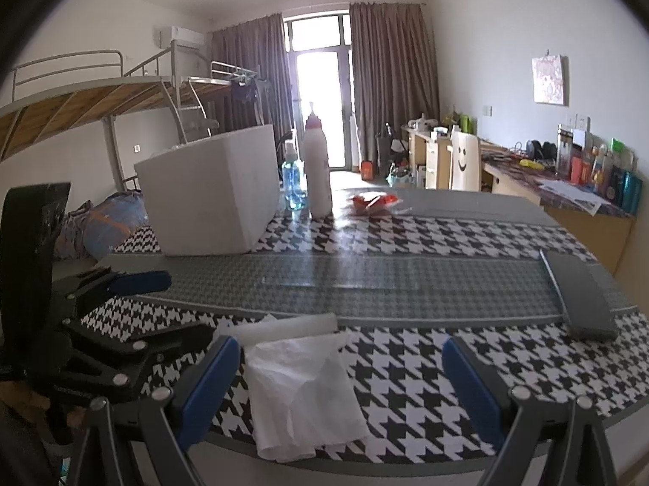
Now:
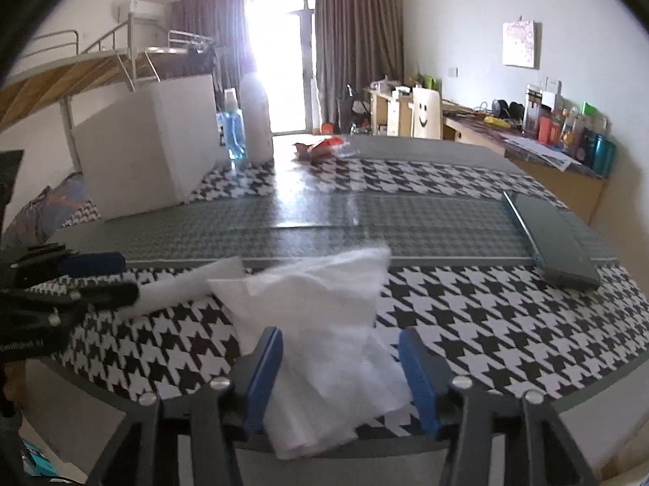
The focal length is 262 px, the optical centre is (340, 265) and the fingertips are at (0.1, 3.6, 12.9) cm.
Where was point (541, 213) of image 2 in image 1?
[571, 270]
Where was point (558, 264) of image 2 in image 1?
[581, 320]
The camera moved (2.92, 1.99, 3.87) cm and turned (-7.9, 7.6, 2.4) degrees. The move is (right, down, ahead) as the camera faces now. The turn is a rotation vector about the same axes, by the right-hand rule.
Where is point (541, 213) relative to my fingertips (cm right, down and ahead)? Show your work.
Match in image 1: (571, 270)
Lens distortion: too large to triangulate
Depth by eye ~ 22.6 cm
Right of the camera ~ 22.6 cm
Down from the camera ~ -5.9 cm
From the fingertips = (right, down, depth) - fingertips = (22.6, -5.9, 22.6) - (0.1, 3.6, 12.9) = (22.5, -9.5, 9.7) cm
Would the fingertips close on that exact spot? no
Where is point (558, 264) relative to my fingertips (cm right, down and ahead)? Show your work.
Match in image 1: (581, 320)
Lens distortion: too large to triangulate
Depth by eye ~ 16.1 cm
Right of the camera ~ 18.1 cm
Down from the camera ~ -0.1 cm
From the fingertips = (right, down, depth) - fingertips = (18.1, -0.1, 16.1) - (0.1, 3.6, 12.9) = (18.0, -3.7, 3.2) cm
Would the fingertips close on that exact spot? no
